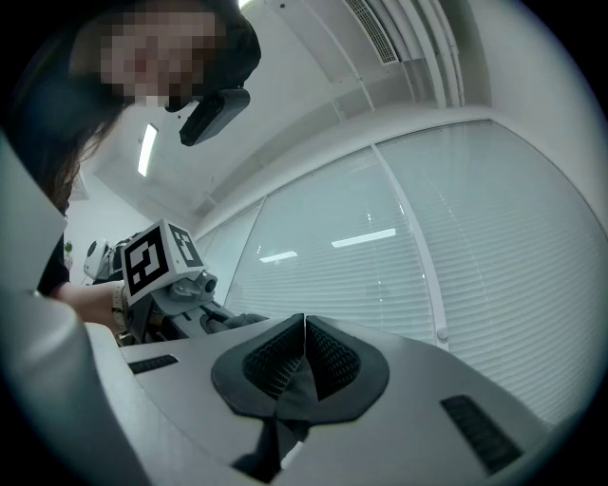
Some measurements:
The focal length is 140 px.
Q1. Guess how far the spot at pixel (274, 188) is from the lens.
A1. Approximately 136.9 cm

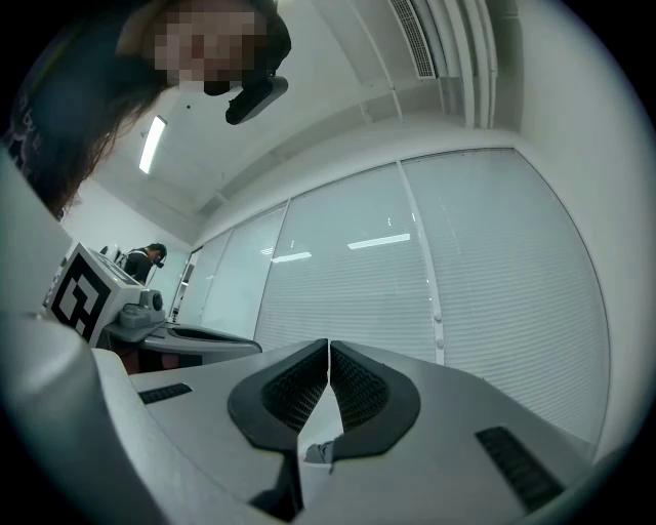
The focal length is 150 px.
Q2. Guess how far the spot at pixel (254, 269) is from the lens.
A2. Approximately 125.9 cm

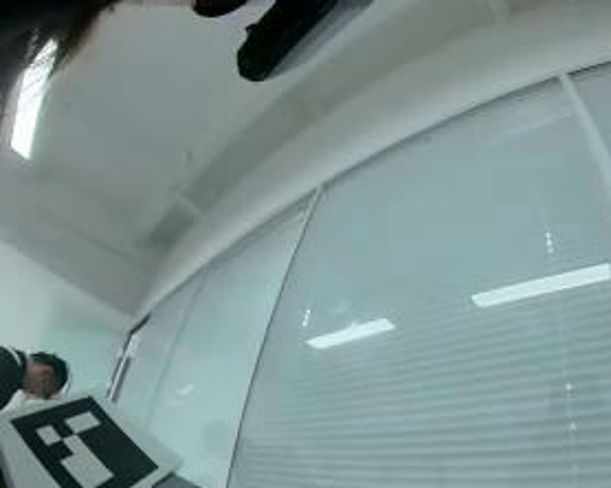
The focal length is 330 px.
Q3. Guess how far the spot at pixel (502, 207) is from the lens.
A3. Approximately 70.3 cm

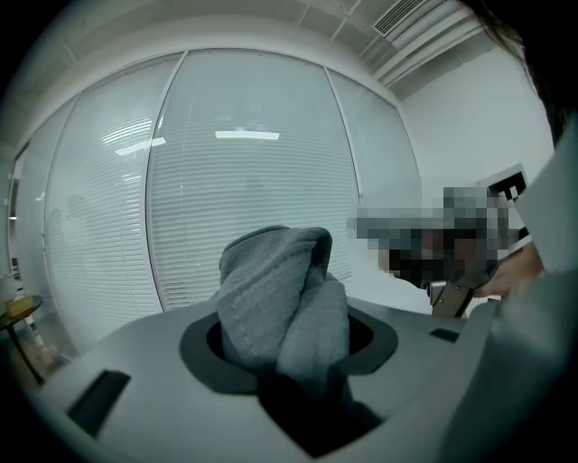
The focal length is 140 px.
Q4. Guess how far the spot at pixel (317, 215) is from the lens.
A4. Approximately 66.1 cm

